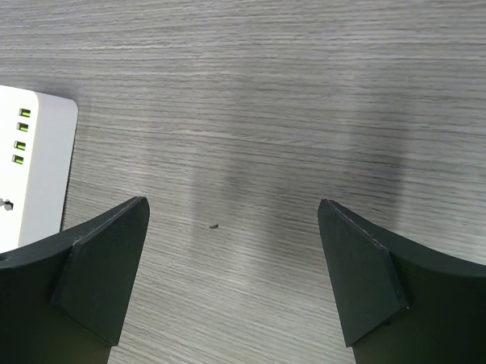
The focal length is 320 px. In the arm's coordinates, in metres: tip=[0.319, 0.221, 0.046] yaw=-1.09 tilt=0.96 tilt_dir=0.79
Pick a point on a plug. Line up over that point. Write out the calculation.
Plug: at (31, 124)
Where the gripper would land: (253, 203)
Offset right in the image ≈ -0.140 m
Offset up in the image ≈ 0.048 m
Image right, in the arm's axes = (cos(yaw), sin(yaw)) = (cos(-1.09), sin(-1.09)) = (0.462, -0.887)
Image up, in the arm's axes = (-sin(yaw), cos(yaw)) = (0.887, 0.462)
Move = offset right × image right + offset up × image up = -0.140 × (0.462, -0.887) + 0.048 × (0.887, 0.462) = (-0.022, 0.146) m
Target = tip + move = (0.319, 0.221) + (-0.022, 0.146) = (0.297, 0.367) m
Length of the move = √((-0.022)² + 0.146²) = 0.148 m
Already lined up (within 0.02 m)? 0.148 ≥ 0.02, so no
